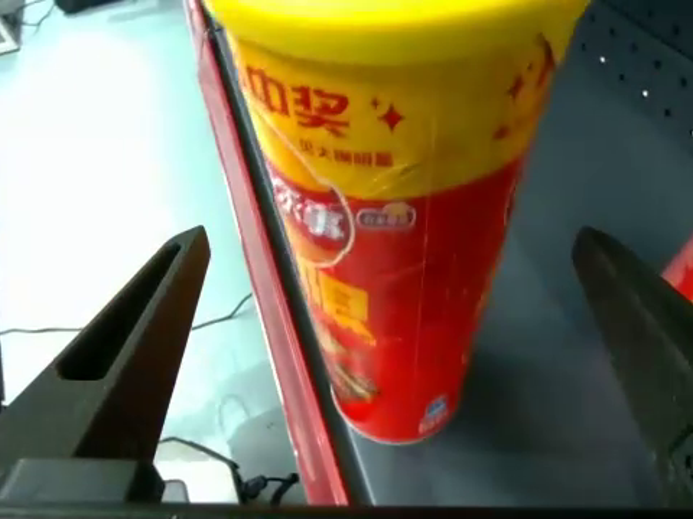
Q: What depth would a depth sensor at the camera report for the point at (329, 77)? Answer in metres. Round it.
A: 0.07
Q: How far away does the point at (485, 338) sit from the point where this was shot? Answer in metres. Round it.
A: 0.25
Q: Along the viewing direction, how far away is the point at (451, 421)? Answer in metres. Round it.
A: 0.23
Q: Find the distance between the point at (387, 219) and the camera. Answer in metres. Round it.
A: 0.09
